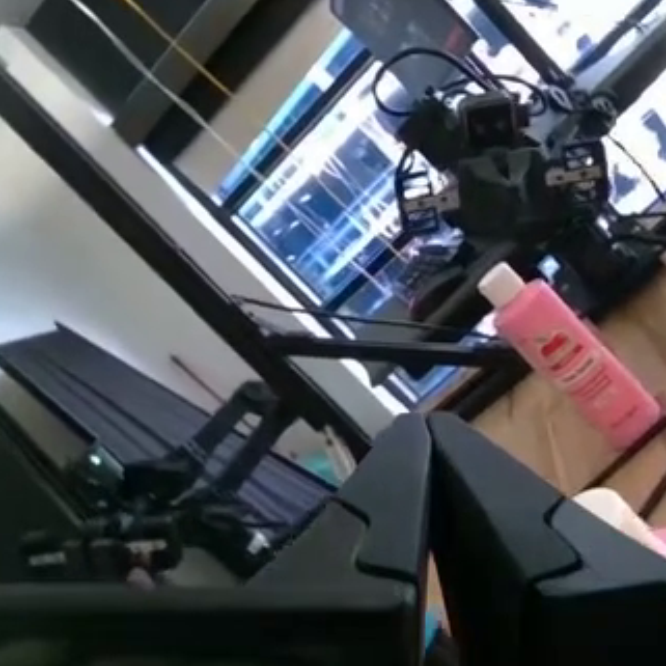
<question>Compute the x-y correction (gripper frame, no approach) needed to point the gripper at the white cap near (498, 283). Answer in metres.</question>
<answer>right: 0.080, then down: 0.089</answer>
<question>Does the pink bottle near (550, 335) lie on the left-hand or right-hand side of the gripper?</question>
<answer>right</answer>
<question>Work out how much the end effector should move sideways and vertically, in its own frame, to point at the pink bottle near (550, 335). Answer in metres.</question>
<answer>right: 0.115, then down: 0.121</answer>
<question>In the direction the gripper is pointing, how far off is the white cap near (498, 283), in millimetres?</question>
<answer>370</answer>
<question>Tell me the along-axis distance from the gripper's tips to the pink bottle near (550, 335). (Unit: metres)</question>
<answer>0.349</answer>
